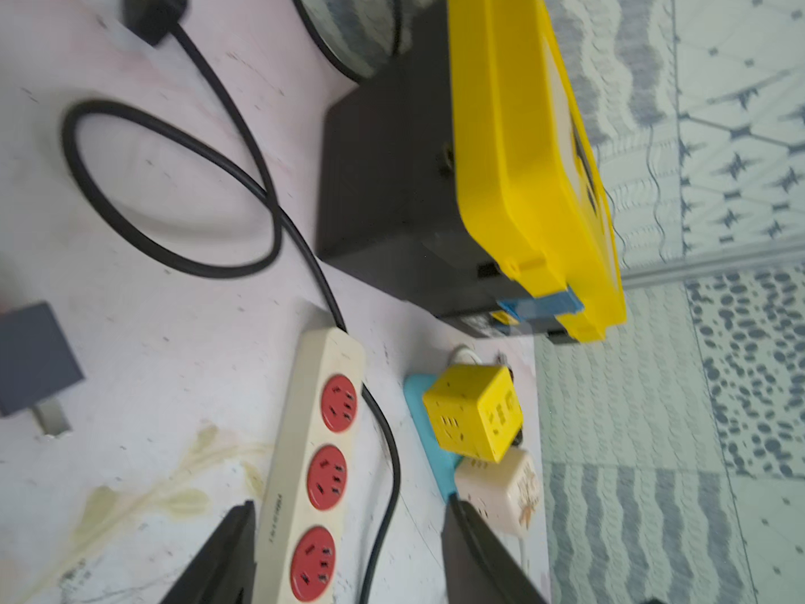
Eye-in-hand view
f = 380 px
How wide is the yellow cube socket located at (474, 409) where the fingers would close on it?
8.0 cm.
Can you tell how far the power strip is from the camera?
22.5 cm.
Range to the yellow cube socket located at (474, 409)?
31.6 cm.
